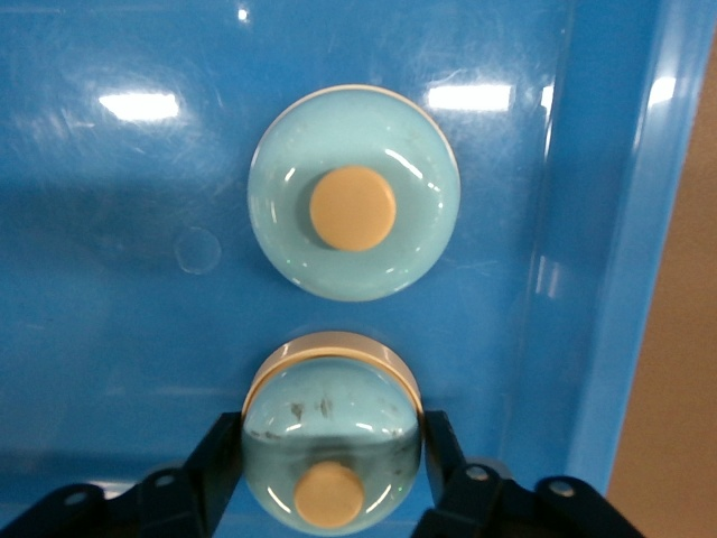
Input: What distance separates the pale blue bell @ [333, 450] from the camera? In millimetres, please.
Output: 123 millimetres
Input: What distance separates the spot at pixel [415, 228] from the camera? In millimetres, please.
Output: 110 millimetres
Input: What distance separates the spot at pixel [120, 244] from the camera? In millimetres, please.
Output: 146 millimetres
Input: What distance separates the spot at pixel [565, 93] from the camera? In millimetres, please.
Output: 132 millimetres
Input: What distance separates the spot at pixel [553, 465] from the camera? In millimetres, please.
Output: 139 millimetres
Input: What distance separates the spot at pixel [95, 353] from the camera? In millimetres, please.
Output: 156 millimetres
